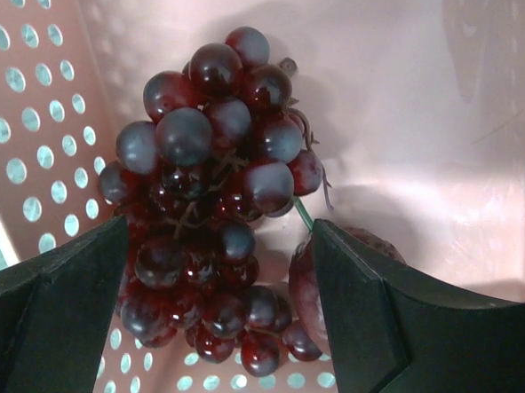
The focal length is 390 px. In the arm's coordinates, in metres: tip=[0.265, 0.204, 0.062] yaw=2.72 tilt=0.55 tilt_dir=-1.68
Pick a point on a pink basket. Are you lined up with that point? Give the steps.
Pink basket: at (449, 56)
Spot straight below the gripper: (227, 213)
Error right in the picture ≈ 0.088 m
Error up in the picture ≈ 0.061 m
Picture right, in the arm's axes = (cos(yaw), sin(yaw)) = (cos(2.72), sin(2.72)) = (-0.912, 0.409)
Picture up, in the arm's axes = (-sin(yaw), cos(yaw)) = (-0.409, -0.912)
Move = error right × picture right + error up × picture up = 0.088 × (-0.912, 0.409) + 0.061 × (-0.409, -0.912) = (-0.105, -0.020) m
Goal = tip + move = (0.265, 0.204) + (-0.105, -0.020) = (0.160, 0.184) m
Length of the move = √((-0.105)² + (-0.020)²) = 0.107 m
Lined up (within 0.02 m)? 0.107 ≥ 0.02, so no
